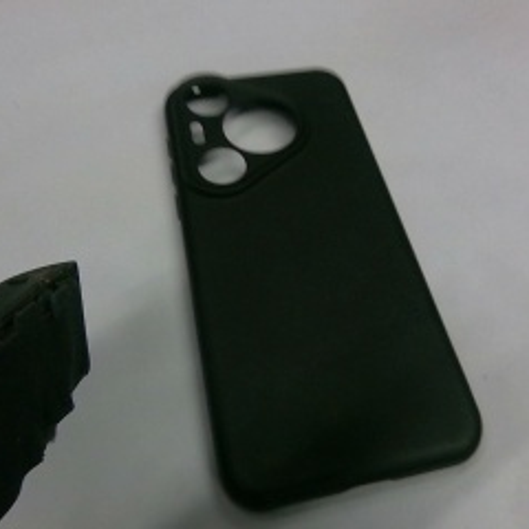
Question: Let's figure out how wide the black phone case is.
[A] 0.076 m
[B] 0.163 m
Answer: [A] 0.076 m

